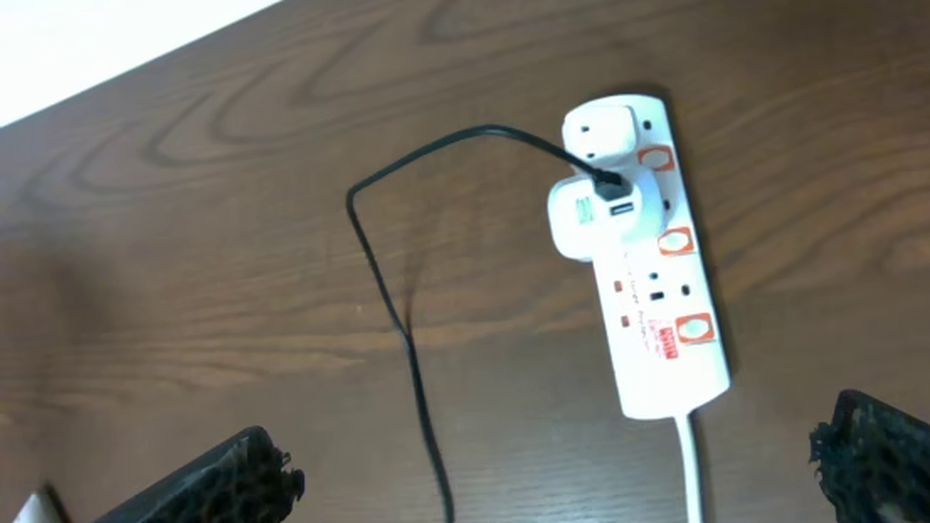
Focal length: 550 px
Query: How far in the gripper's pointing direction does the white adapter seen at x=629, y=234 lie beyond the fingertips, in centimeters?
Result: 21.9
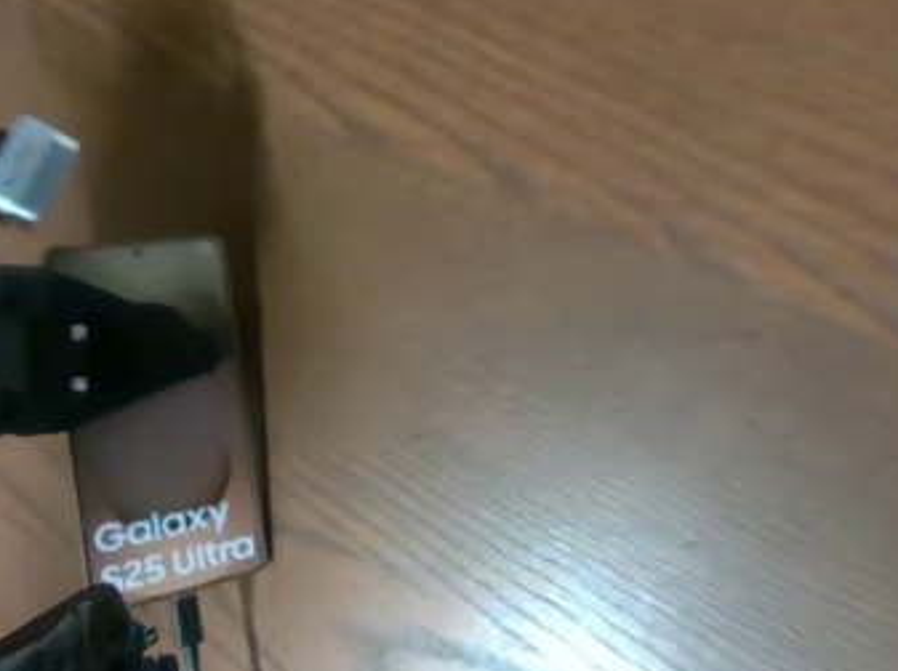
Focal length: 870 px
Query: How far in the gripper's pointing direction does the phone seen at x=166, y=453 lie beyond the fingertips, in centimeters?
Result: 25.6
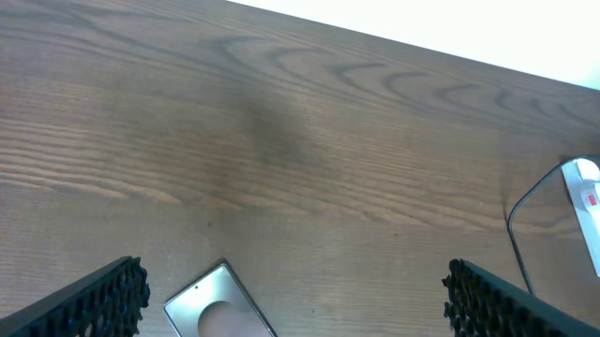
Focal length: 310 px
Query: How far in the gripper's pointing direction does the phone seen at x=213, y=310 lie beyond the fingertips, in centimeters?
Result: 15.6
